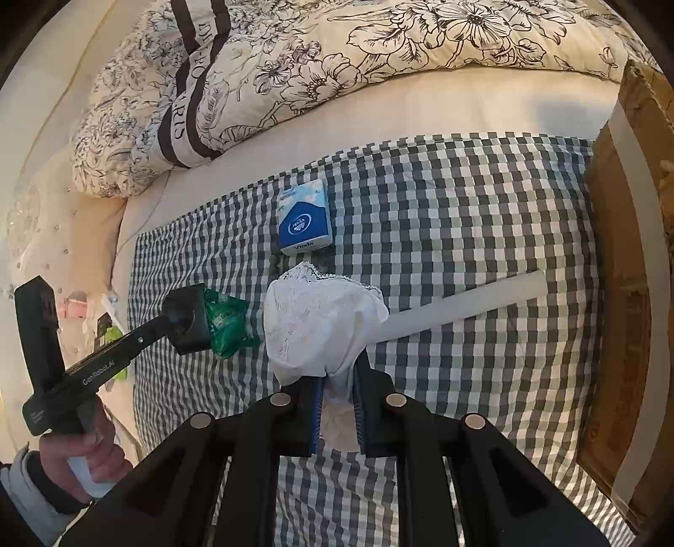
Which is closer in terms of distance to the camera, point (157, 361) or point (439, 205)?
point (439, 205)

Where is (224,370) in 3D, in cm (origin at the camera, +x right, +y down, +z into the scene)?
(-13.9, 10.9, 29.5)

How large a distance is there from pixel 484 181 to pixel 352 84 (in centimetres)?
19.9

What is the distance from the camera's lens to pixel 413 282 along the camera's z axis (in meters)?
0.213

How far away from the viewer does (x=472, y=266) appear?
192 mm

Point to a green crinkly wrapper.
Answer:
[225,322]

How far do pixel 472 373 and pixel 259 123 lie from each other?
1.315 feet

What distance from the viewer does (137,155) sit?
40.5 centimetres

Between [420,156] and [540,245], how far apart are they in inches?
5.56

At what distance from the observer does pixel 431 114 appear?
0.749ft

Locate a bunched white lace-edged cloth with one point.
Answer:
[319,324]

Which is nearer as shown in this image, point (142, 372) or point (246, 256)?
point (246, 256)

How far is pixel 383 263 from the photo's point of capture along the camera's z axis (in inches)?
8.97

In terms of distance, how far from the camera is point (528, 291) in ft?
0.543

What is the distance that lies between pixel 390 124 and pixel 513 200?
0.156 m

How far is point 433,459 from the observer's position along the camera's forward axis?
5.0cm

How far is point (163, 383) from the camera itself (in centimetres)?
36.2

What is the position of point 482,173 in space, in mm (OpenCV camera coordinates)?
(137, -103, 197)

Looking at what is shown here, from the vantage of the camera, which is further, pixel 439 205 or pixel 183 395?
pixel 183 395
